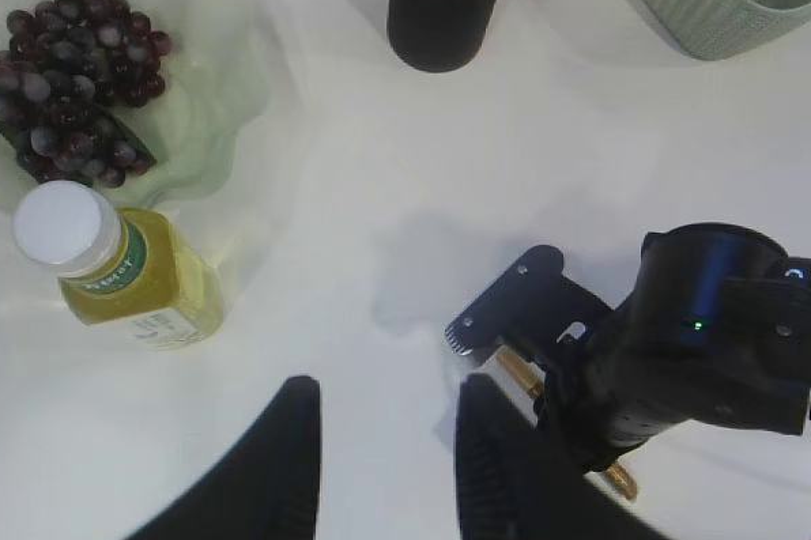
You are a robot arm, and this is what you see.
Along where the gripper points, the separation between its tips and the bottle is 0.199 m.
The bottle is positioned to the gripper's left.
